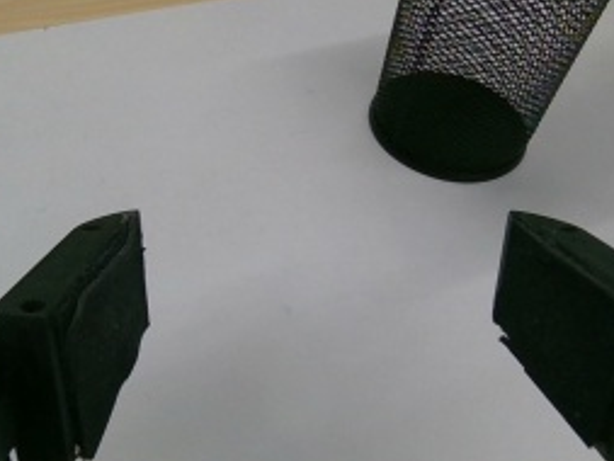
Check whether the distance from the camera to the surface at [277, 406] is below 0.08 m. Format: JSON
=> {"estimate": false}
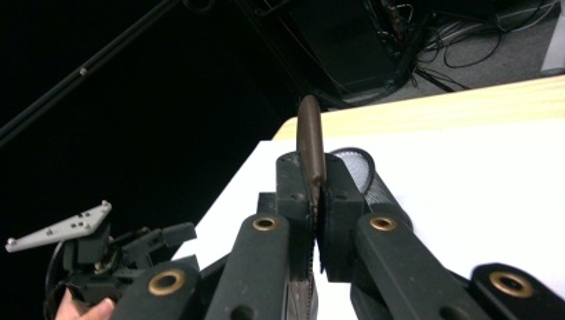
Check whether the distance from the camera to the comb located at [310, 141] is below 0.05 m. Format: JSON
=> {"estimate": false}
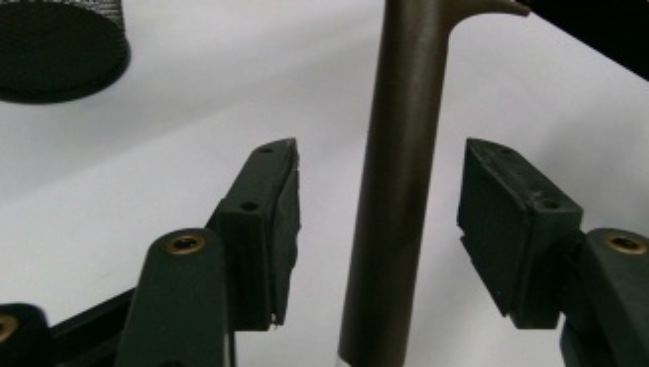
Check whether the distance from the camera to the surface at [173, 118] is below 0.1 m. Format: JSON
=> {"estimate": false}
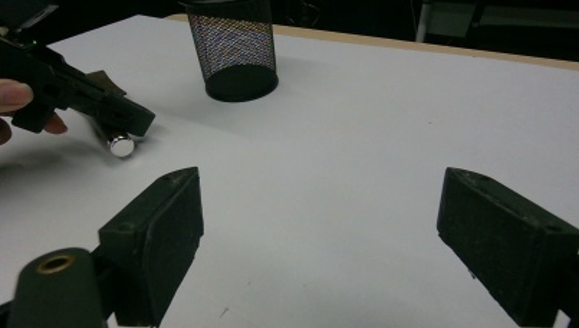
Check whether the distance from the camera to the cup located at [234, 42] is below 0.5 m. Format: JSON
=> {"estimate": true}
